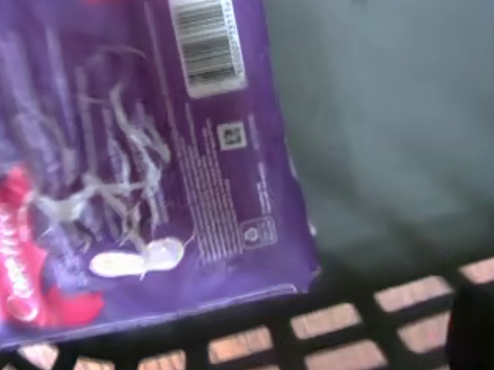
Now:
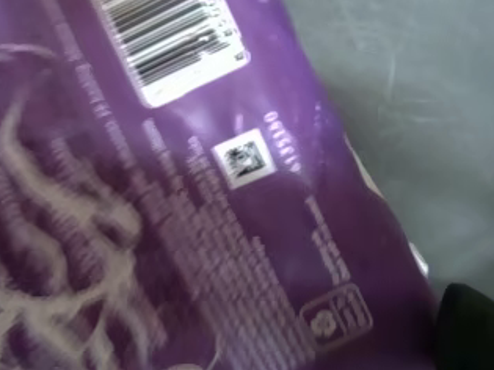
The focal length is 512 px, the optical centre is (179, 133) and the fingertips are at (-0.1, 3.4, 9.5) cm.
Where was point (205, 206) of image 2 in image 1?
[205, 155]
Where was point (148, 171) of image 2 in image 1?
[180, 130]
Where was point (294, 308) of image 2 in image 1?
[238, 221]
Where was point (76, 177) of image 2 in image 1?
[143, 124]
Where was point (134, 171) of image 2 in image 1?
[173, 128]
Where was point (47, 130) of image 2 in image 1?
[135, 96]
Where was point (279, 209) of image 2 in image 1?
[243, 167]
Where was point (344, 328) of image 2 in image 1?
[261, 239]
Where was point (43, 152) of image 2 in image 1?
[130, 107]
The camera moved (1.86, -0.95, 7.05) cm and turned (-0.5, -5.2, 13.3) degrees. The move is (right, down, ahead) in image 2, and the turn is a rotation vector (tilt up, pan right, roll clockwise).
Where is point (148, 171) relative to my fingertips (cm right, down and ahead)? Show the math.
In image 1: (180, 130)
Lens distortion: small
With the camera's turn undone = (180, 130) rotated by (0.5, 5.2, -13.3) degrees = (225, 120)
Disparity in x = 225 - 148 = 77 px
Pixels from centre = 225 - 179 = 46 px
Depth = (focal length × move right - pixels from centre × move ahead) / disparity = (512 × 1.86 - 46 × 7.05) / 77 = (952.32 - 324.3) / 77 = 628.02 / 77 = 8.2 cm
Right of the camera = (x - centre x) × depth / focal length = (148 - 179) × 8.2 / 512 = -0.5 cm
Down from the camera = (y - centre y) × depth / focal length = (171 - 133) × 8.2 / 512 = 0.6 cm
From the fingertips = (right, down, depth) - fingertips = (-0.5, 0.6, 8.2) - (-0.1, 3.4, 9.5) = (-0.4, -2.8, -1.3) cm
Between the fingers? no
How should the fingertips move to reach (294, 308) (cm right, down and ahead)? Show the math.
In image 1: (238, 221)
Lens distortion: small
With the camera's turn undone = (238, 221) rotated by (0.5, 5.2, -13.3) degrees = (304, 196)
Disparity in y = 196 - 308 = -112 px
Pixels from centre = 196 - 133 = 63 px
Depth = (focal length × move down - pixels from centre × move ahead) / disparity = (512 × (-0.95) - 63 × 7.05) / (-112) = (-486.4 - 444.15) / (-112) = -930.55 / (-112) = 8.3 cm
Right of the camera = (x - centre x) × depth / focal length = (294 - 179) × 8.3 / 512 = 1.9 cm
Down from the camera = (y - centre y) × depth / focal length = (308 - 133) × 8.3 / 512 = 2.8 cm
From the fingertips = (right, down, depth) - fingertips = (1.9, 2.8, 8.3) - (-0.1, 3.4, 9.5) = (2.0, -0.6, -1.2) cm
Between the fingers? maybe
